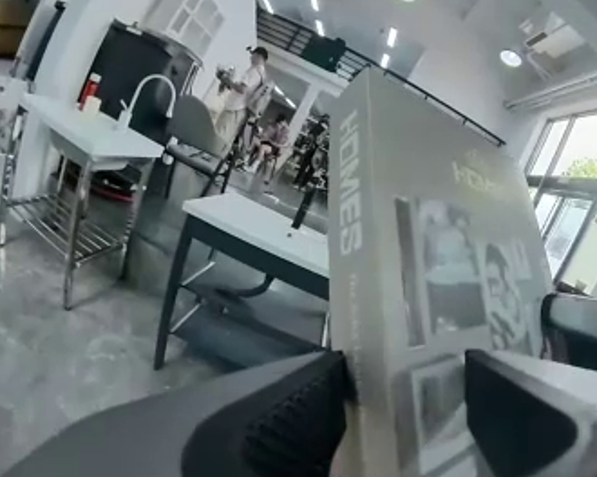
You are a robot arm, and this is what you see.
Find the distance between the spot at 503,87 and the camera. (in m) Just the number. 4.93
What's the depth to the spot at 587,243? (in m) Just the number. 2.60
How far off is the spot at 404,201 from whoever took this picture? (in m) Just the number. 0.10
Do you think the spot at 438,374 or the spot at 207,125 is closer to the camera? spot at 438,374
